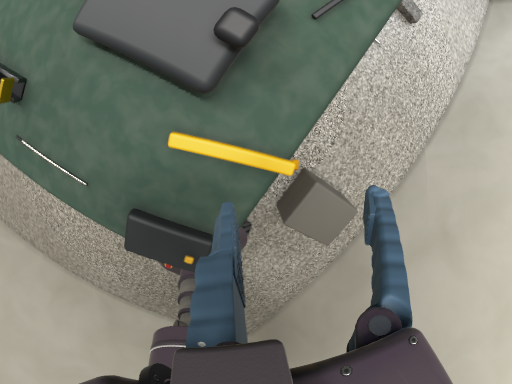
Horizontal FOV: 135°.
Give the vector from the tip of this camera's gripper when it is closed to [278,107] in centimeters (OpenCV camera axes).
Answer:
(5.5, -16.2, 13.7)

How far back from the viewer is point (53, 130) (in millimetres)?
287

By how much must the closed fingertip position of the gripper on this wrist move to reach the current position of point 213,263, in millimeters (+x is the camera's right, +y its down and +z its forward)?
(-6, 18, -82)

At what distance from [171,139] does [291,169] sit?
0.21m

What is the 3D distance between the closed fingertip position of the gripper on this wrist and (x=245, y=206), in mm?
212

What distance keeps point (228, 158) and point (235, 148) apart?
0.79 inches

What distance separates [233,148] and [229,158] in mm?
18

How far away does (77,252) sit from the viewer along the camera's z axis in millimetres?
1282

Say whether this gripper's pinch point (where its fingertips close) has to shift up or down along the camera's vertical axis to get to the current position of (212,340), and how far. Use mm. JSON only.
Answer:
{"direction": "down", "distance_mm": 38}

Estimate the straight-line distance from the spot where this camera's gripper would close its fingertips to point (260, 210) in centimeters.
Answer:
109.6

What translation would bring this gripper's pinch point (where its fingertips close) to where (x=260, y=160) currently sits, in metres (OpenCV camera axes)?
(0.025, -0.076, 0.156)

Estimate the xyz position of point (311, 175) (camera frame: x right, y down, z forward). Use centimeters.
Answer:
(28.4, -8.4, 108.9)

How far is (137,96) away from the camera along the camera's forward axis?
298mm

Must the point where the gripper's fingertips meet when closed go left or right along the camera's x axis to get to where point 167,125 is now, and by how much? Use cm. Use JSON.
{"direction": "left", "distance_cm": 12.8}

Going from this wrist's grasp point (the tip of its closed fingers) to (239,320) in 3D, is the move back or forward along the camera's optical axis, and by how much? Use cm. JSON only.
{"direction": "back", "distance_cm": 10.4}

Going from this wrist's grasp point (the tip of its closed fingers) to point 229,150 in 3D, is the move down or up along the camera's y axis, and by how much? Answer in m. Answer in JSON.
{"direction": "up", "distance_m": 0.090}

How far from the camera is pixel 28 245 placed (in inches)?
46.12

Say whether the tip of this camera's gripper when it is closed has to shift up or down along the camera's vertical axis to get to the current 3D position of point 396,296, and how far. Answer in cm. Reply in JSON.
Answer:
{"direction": "down", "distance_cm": 2.5}

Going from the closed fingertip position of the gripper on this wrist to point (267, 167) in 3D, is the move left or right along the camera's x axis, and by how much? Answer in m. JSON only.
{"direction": "right", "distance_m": 0.037}

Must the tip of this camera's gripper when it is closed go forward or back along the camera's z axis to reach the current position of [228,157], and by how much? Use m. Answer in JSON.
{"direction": "forward", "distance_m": 0.147}
